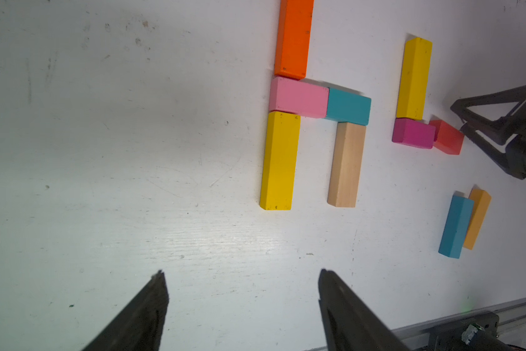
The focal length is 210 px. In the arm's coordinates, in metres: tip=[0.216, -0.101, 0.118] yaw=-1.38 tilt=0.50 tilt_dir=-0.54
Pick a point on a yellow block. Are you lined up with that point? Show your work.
Yellow block: at (278, 166)
Going straight down, the gripper lands at: (207, 209)
Error right in the picture: about 0.066 m
Error up in the picture: about 0.036 m
Picture right, in the arm's axes = (cos(yaw), sin(yaw)) = (cos(-1.38), sin(-1.38)) = (0.190, -0.982)
Picture up, in the arm's axes = (-sin(yaw), cos(yaw)) = (0.982, 0.190)
Move = error right * picture right + error up * picture up = 0.066 * (0.190, -0.982) + 0.036 * (0.982, 0.190) = (0.048, -0.058) m
Goal = tip + move = (0.216, -0.101) + (0.048, -0.058) = (0.264, -0.159) m
Length of the move = sqrt(0.048^2 + (-0.058)^2) = 0.075 m
Lined up (within 0.02 m)? 0.075 >= 0.02, so no
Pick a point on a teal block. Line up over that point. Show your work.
Teal block: at (349, 107)
Going straight down, the gripper lands at: (207, 209)
Error right in the picture: about 0.149 m
Error up in the picture: about 0.091 m
Picture right, in the arm's axes = (cos(yaw), sin(yaw)) = (cos(-1.38), sin(-1.38)) = (0.190, -0.982)
Picture up, in the arm's axes = (-sin(yaw), cos(yaw)) = (0.982, 0.190)
Move = error right * picture right + error up * picture up = 0.149 * (0.190, -0.982) + 0.091 * (0.982, 0.190) = (0.118, -0.129) m
Goal = tip + move = (0.216, -0.101) + (0.118, -0.129) = (0.334, -0.230) m
Length of the move = sqrt(0.118^2 + (-0.129)^2) = 0.175 m
Lined up already (within 0.02 m)? 0.175 >= 0.02, so no
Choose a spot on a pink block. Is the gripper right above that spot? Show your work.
Pink block: at (299, 98)
Going straight down, the gripper lands at: (207, 209)
Error right in the picture: about 0.087 m
Error up in the picture: about 0.096 m
Picture right, in the arm's axes = (cos(yaw), sin(yaw)) = (cos(-1.38), sin(-1.38)) = (0.190, -0.982)
Picture up, in the arm's axes = (-sin(yaw), cos(yaw)) = (0.982, 0.190)
Move = error right * picture right + error up * picture up = 0.087 * (0.190, -0.982) + 0.096 * (0.982, 0.190) = (0.111, -0.067) m
Goal = tip + move = (0.216, -0.101) + (0.111, -0.067) = (0.327, -0.168) m
Length of the move = sqrt(0.111^2 + (-0.067)^2) = 0.130 m
Lined up (within 0.02 m)? 0.130 >= 0.02, so no
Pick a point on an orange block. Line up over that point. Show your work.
Orange block: at (295, 6)
Going straight down, the gripper lands at: (207, 209)
Error right in the picture: about 0.081 m
Error up in the picture: about 0.173 m
Picture right, in the arm's axes = (cos(yaw), sin(yaw)) = (cos(-1.38), sin(-1.38)) = (0.190, -0.982)
Picture up, in the arm's axes = (-sin(yaw), cos(yaw)) = (0.982, 0.190)
Move = error right * picture right + error up * picture up = 0.081 * (0.190, -0.982) + 0.173 * (0.982, 0.190) = (0.185, -0.047) m
Goal = tip + move = (0.216, -0.101) + (0.185, -0.047) = (0.401, -0.148) m
Length of the move = sqrt(0.185^2 + (-0.047)^2) = 0.191 m
Lined up already (within 0.02 m)? 0.191 >= 0.02, so no
